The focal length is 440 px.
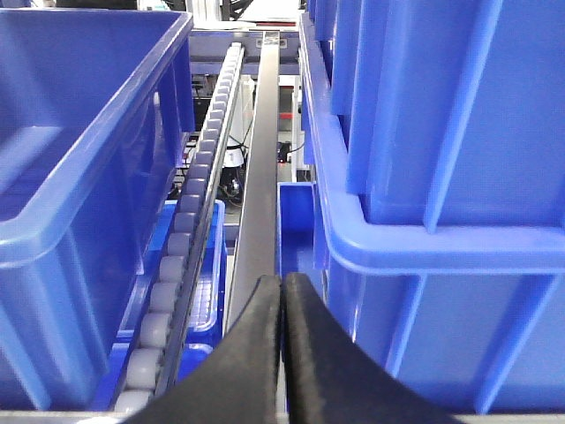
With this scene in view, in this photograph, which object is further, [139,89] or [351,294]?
[139,89]

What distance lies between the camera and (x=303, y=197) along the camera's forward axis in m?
1.244

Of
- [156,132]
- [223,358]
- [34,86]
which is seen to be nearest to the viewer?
[223,358]

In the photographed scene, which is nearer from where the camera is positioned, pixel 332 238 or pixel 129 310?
pixel 332 238

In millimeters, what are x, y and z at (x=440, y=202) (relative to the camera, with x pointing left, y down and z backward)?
(-71, 2, -198)

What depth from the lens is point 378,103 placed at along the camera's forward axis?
0.653 feet

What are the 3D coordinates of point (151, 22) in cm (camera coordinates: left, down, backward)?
(17.3, -23.2, -58.1)

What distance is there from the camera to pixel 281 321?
97 millimetres

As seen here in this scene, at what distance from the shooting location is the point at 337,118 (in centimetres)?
31.1

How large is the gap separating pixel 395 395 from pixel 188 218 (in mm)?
440

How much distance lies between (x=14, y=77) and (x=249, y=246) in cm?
45.6

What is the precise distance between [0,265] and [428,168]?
203mm

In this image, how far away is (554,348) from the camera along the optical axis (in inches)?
10.21

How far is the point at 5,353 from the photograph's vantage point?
0.838 feet

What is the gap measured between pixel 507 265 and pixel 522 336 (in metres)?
0.068

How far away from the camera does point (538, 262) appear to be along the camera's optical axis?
0.204 meters

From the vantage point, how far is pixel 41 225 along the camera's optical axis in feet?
0.707

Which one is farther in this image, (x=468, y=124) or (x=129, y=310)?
(x=129, y=310)

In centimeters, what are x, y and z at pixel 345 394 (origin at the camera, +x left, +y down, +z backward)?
(-0.9, 2.9, -6.5)

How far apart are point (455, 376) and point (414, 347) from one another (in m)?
0.044

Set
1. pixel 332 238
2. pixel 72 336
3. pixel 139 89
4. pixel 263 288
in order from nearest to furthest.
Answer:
pixel 263 288 → pixel 332 238 → pixel 72 336 → pixel 139 89

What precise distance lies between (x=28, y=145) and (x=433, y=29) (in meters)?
0.614

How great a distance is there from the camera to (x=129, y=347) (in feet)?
1.168
